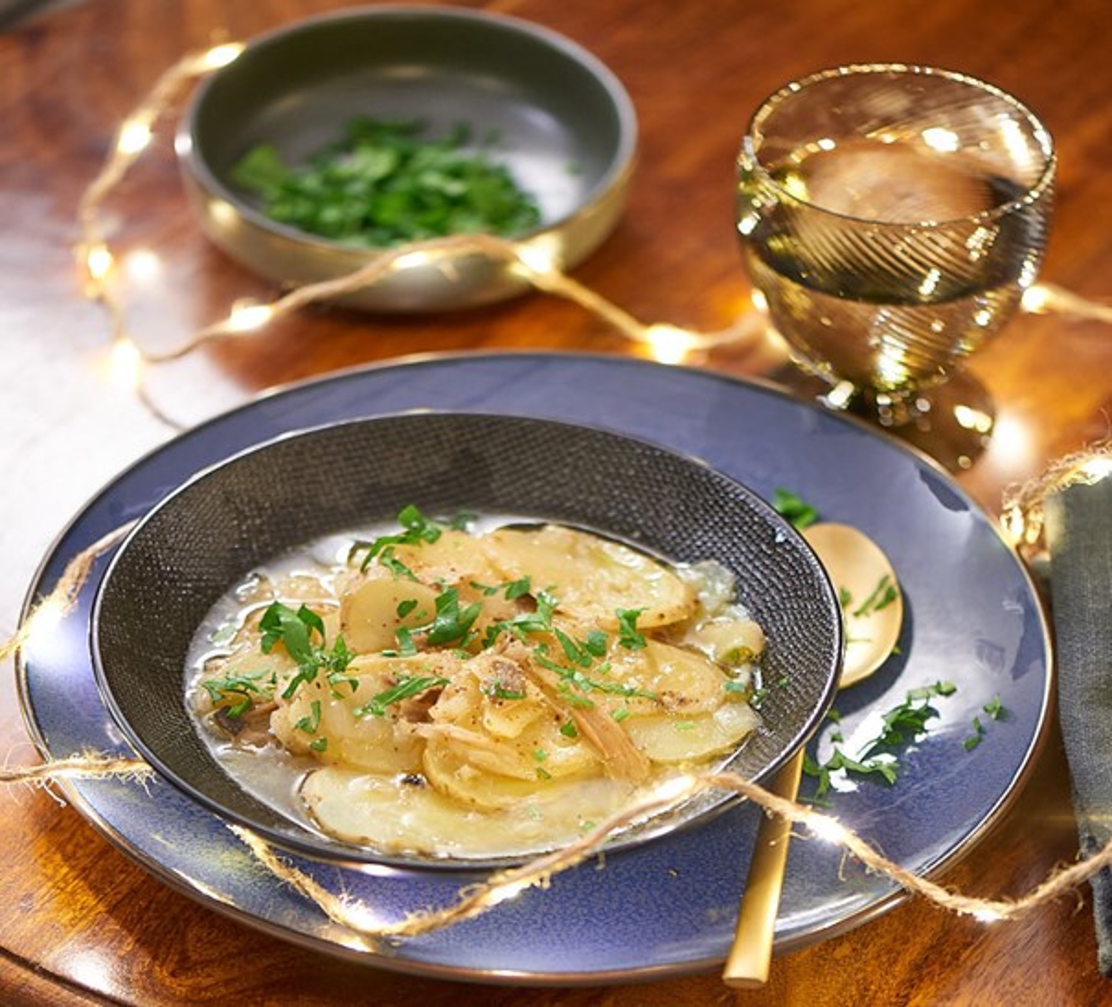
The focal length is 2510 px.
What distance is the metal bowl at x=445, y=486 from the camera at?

71.2 centimetres.

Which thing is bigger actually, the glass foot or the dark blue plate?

The dark blue plate.

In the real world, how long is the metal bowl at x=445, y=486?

19.6 centimetres.

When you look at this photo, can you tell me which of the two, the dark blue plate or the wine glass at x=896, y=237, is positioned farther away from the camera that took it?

The wine glass.

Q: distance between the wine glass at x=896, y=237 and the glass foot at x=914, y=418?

7.5 centimetres.

